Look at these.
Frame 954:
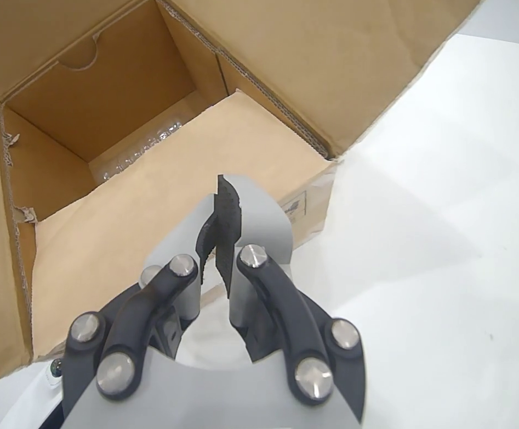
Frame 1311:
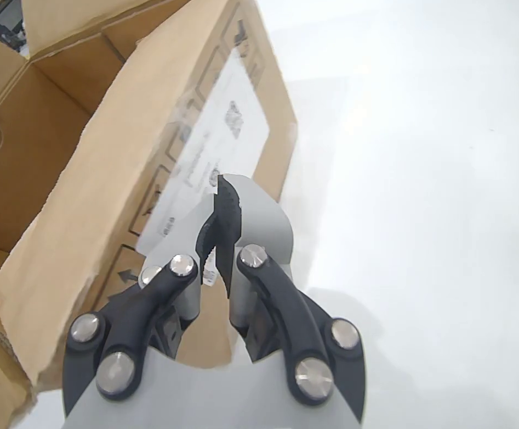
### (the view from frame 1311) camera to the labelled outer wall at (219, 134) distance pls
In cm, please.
15.2

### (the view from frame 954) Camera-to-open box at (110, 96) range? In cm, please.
32.0

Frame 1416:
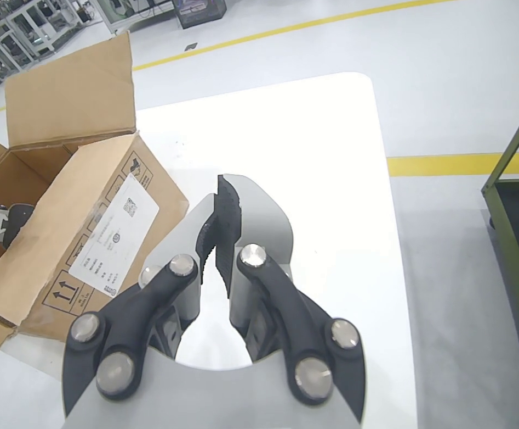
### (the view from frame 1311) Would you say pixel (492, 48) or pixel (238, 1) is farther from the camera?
pixel (492, 48)

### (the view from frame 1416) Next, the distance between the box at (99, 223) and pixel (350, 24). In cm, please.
220.4

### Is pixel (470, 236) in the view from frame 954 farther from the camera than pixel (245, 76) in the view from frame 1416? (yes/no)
No

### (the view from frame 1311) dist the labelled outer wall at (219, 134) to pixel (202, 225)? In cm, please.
6.9

